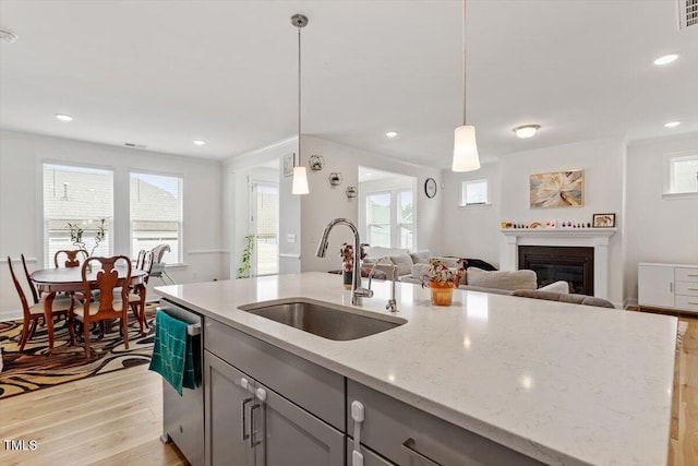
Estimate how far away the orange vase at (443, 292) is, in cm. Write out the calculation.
Edges: (429, 288), (454, 288)
True size ≈ 11.8 cm
Size in the image = 454 - 429 = 25 px
Focal length ≈ 350 px
Distance from the camera = focal length · true size / size in the image = 350 · 11.8 / 25 = 165.2 cm
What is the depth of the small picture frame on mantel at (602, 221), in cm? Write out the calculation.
Edges: (592, 220), (616, 220)
True size ≈ 35.4 cm
Size in the image = 616 - 592 = 24 px
Distance from the camera = focal length · true size / size in the image = 350 · 35.4 / 24 = 516.2 cm
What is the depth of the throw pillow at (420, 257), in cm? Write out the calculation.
Edges: (409, 255), (431, 255)
True size ≈ 39.7 cm
Size in the image = 431 - 409 = 22 px
Distance from the camera = focal length · true size / size in the image = 350 · 39.7 / 22 = 631.6 cm
